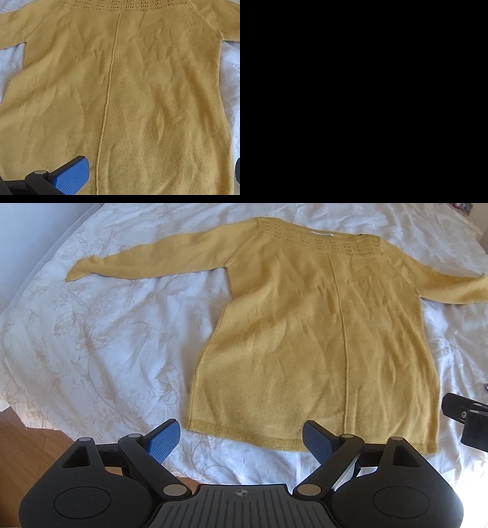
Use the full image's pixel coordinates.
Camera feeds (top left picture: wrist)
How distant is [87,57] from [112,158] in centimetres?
19.1

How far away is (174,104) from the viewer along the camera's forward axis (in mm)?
335

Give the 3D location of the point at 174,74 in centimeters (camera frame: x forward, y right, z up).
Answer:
(36.5, 8.9, 3.9)

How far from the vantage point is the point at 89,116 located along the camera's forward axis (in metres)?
0.350

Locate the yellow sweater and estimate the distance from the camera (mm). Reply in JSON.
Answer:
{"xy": [112, 89], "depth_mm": 364}

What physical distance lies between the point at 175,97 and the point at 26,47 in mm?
327

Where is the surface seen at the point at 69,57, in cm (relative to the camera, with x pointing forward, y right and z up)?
(41.8, -9.6, 7.5)

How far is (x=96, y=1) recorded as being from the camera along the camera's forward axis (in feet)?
1.619

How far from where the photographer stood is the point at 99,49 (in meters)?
0.410

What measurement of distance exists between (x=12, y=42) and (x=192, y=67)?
1.286 ft

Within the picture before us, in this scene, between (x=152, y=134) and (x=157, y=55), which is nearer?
(x=152, y=134)

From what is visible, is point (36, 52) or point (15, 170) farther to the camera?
point (36, 52)

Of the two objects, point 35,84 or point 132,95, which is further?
point 35,84

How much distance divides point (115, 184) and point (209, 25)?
346 mm

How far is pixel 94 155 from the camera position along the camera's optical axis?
1.040 feet

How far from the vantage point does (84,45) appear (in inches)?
16.71

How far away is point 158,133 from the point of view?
319 millimetres

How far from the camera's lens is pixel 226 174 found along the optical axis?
0.277 meters
